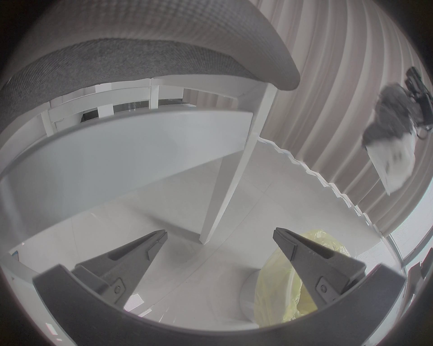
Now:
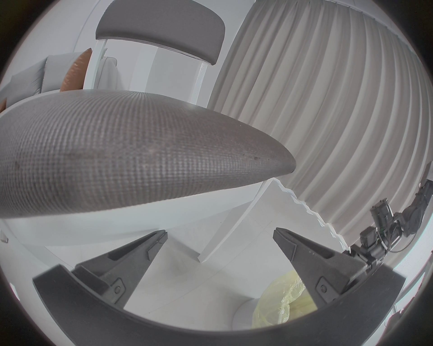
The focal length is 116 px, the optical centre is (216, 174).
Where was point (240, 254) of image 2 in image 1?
[241, 224]
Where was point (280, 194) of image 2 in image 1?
[276, 157]
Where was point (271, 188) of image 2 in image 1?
[265, 150]
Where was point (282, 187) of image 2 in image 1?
[278, 148]
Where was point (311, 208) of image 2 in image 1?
[311, 168]
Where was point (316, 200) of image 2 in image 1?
[315, 159]
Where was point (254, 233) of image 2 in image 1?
[254, 199]
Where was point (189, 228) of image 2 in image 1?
[181, 205]
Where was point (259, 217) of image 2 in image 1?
[258, 182]
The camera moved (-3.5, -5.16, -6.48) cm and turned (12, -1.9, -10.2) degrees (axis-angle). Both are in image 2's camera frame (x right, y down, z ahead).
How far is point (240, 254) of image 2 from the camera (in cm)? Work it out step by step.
Same point in image 1: (241, 224)
Lens distortion: too large to triangulate
Depth ≈ 45.6 cm
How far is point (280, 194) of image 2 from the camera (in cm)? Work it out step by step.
Same point in image 1: (276, 157)
Lens distortion: too large to triangulate
Depth ≈ 108.9 cm
